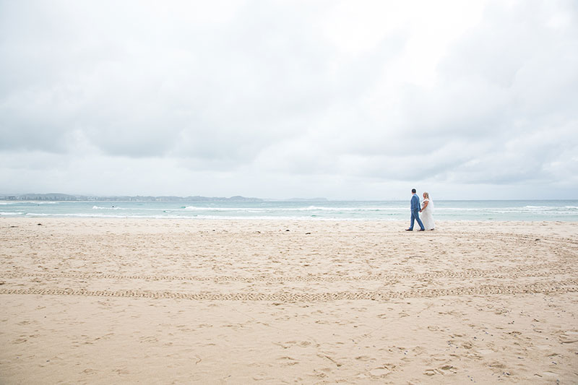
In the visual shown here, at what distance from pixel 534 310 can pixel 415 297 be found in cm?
165

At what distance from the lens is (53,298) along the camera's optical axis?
5273 millimetres

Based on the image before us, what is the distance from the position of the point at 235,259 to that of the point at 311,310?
4.10 meters

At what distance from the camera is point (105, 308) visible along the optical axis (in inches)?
190

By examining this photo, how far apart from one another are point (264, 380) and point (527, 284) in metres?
5.73

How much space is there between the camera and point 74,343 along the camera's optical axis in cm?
368

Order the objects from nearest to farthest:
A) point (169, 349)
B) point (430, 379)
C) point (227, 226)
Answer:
point (430, 379) → point (169, 349) → point (227, 226)

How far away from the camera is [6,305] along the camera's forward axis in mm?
4941

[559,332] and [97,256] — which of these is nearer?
[559,332]

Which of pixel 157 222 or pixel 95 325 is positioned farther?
pixel 157 222

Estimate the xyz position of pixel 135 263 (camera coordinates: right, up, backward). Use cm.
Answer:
(-396, -183, -798)

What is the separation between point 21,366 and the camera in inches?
125

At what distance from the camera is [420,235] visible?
13.4 m

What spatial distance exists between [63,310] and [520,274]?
28.9 ft

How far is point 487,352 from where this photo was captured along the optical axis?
3.49 meters

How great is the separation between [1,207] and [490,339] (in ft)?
235

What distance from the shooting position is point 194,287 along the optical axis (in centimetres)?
595

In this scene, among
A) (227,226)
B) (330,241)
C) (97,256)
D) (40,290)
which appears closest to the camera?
(40,290)

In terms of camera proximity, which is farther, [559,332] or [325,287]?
[325,287]

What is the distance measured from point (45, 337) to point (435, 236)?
42.3 feet

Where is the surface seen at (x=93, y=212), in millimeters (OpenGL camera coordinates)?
(-24924, -2580, -39500)

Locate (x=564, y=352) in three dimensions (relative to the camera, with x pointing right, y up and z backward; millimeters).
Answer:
(3063, -1774, -3441)

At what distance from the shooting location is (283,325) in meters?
4.20
